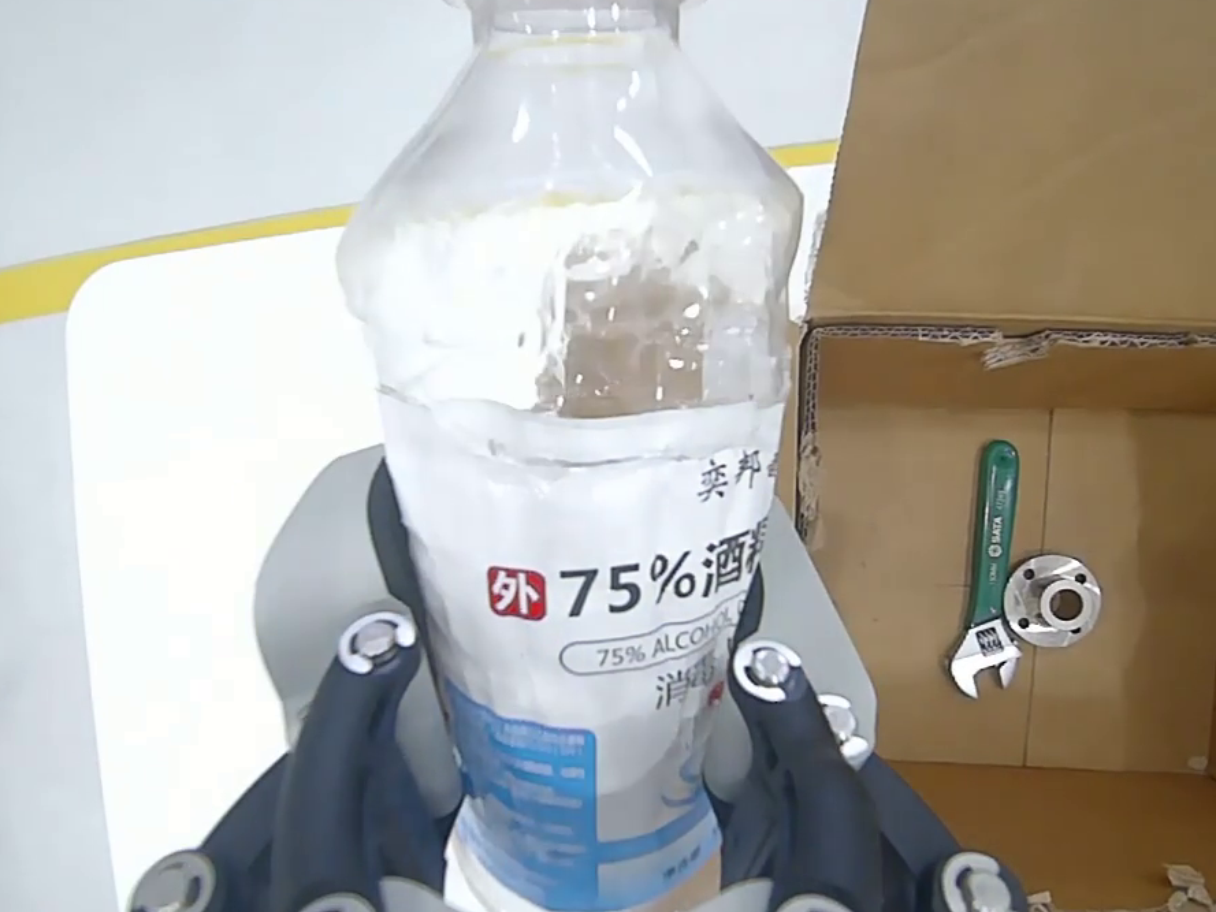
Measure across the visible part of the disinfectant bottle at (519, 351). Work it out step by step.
Actual span: about 5.4 cm
Opposite edges: (365, 339), (787, 373)
Span in pixels = sqrt((787 - 365)^2 + (373 - 339)^2) = 423 px
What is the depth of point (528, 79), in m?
0.074
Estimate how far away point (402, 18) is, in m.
1.050
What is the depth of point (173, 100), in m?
1.087
